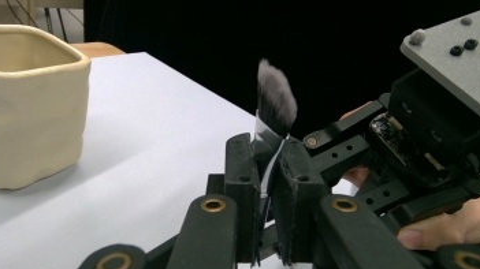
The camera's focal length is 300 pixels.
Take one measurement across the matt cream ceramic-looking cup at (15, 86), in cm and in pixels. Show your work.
Real size ≈ 13.4 cm
Endpoints: (15, 25), (15, 187)
Size in the image = 187 - 25 = 162 px
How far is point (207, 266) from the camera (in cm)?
5.3
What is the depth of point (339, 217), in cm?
6.8
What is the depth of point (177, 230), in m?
0.27
